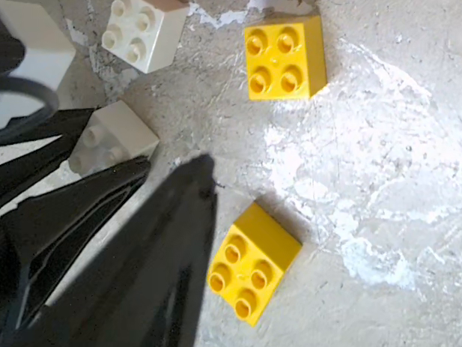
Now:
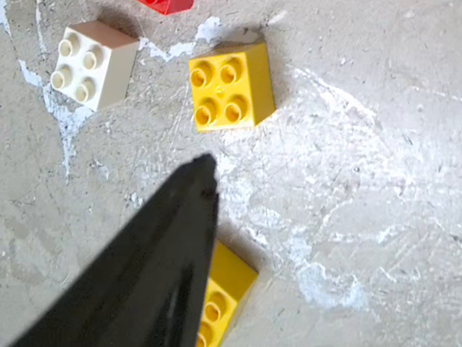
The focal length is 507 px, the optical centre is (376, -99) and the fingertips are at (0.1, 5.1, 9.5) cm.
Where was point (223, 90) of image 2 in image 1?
[278, 60]
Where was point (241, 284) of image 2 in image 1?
[285, 254]
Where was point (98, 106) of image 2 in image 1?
[148, 68]
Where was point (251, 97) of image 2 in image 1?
[306, 68]
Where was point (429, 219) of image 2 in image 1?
out of view
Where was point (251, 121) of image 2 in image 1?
[305, 93]
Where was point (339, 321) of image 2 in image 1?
[383, 298]
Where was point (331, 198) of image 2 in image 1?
[380, 176]
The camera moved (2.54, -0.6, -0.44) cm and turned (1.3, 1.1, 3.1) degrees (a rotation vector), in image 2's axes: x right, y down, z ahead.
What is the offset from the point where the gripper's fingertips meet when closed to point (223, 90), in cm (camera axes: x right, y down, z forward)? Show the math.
Same point in image 1: (278, 60)
Lens distortion: small
Corrected for the turn = (278, 60) rotated by (-1.3, -1.1, -3.1) degrees = (276, 79)
Disparity in x = 276 - 223 = 53 px
Pixels from centre = 276 - 376 = -100 px
Depth = (focal length * move right - pixels from centre * move ahead) / disparity = (507 * 2.54 - (-100) * (-0.44)) / 53 = (1287.78 - 44) / 53 = 1243.78 / 53 = 23.5 cm
Right of the camera ≈ -7.1 cm
Down from the camera ≈ 8.2 cm
From the fingertips = (right, down, depth) - fingertips = (-7.1, 8.2, 23.5) - (0.1, 5.1, 9.5) = (-7.2, 3.1, 14.0) cm
Would the fingertips close on that exact spot? no
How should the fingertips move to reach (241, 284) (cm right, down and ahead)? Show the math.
Same point in image 1: (285, 254)
Lens distortion: small
Corrected for the turn = (285, 254) rotated by (-1.3, -1.1, -3.1) degrees = (293, 277)
Disparity in x = 293 - 241 = 52 px
Pixels from centre = 293 - 376 = -83 px
Depth = (focal length * move right - pixels from centre * move ahead) / disparity = (507 * 2.54 - (-83) * (-0.44)) / 52 = (1287.78 - 36.52) / 52 = 1251.26 / 52 = 24.1 cm
Right of the camera ≈ -6.4 cm
Down from the camera ≈ 17.0 cm
From the fingertips = (right, down, depth) - fingertips = (-6.4, 17.0, 24.1) - (0.1, 5.1, 9.5) = (-6.5, 11.9, 14.6) cm
Would the fingertips close on that exact spot? no
